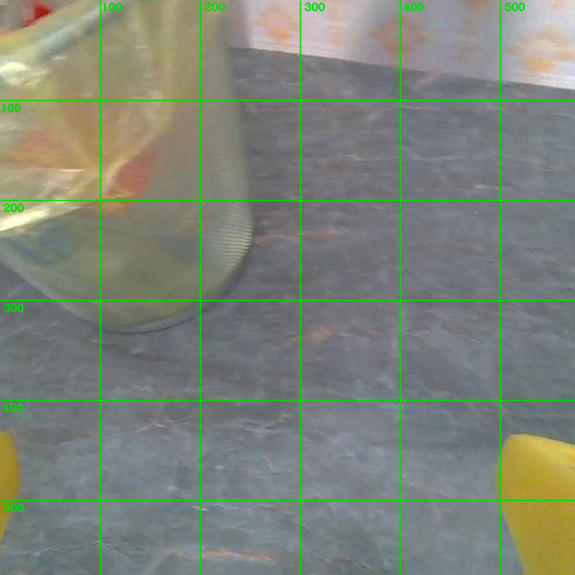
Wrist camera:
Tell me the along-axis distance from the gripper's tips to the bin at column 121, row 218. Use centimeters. Roughly 20.3 centimeters.
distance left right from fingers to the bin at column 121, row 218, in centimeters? Left 8.0 centimeters.
